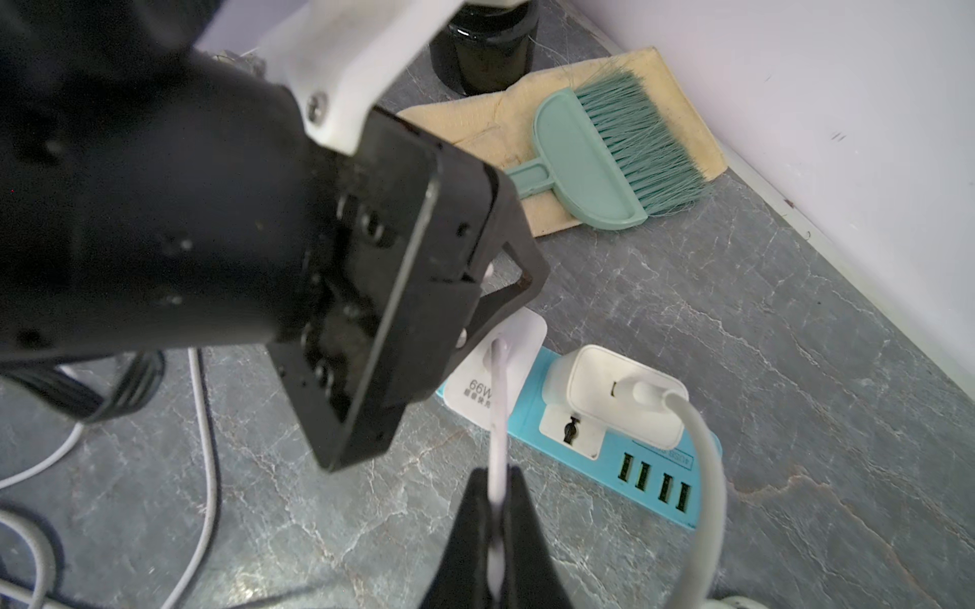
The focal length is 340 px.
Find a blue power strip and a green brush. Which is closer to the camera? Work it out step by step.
Blue power strip: at (655, 476), depth ~ 16.8 cm
Green brush: at (621, 174), depth ~ 24.6 cm
Depths: 16.8 < 24.6
Answer: blue power strip
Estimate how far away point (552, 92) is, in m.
0.28
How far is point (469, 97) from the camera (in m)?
0.28
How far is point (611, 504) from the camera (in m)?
0.19
